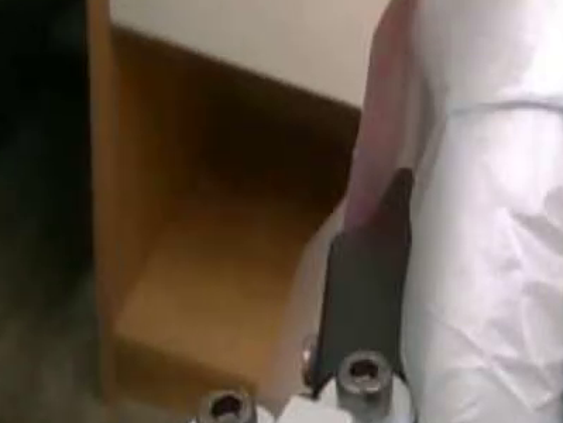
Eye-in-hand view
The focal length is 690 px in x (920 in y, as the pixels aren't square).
The camera is separated from the spot at pixel column 261, row 58 by 419 mm.
A string stretched from the spot at pixel column 236, row 186 to the spot at pixel column 261, row 58 would measure 279 mm.
The distance from the spot at pixel column 43, row 374 to the spot at pixel column 256, row 313 is 181 mm.
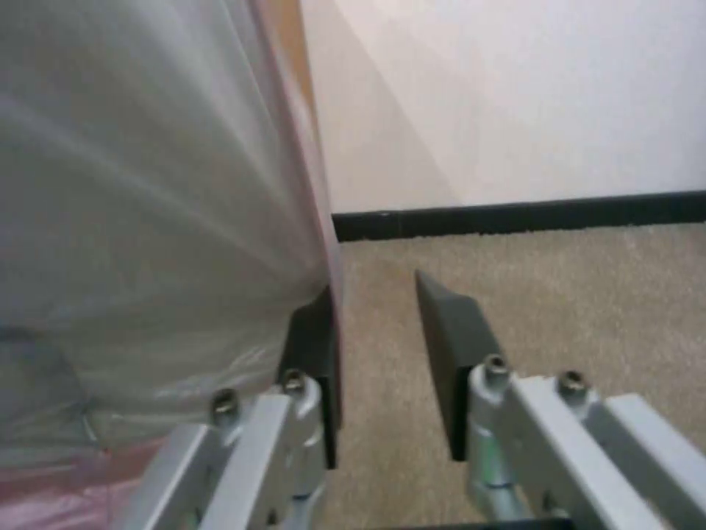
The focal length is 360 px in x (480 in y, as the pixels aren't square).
The camera is separated from the spot at pixel column 610, row 86 by 607 mm.
A string stretched from the spot at pixel column 498, row 54 to the spot at pixel column 387, row 367 would measure 438 mm.
The distance from the spot at pixel column 513, row 358 to the spot at pixel column 486, row 199 is 267 mm.
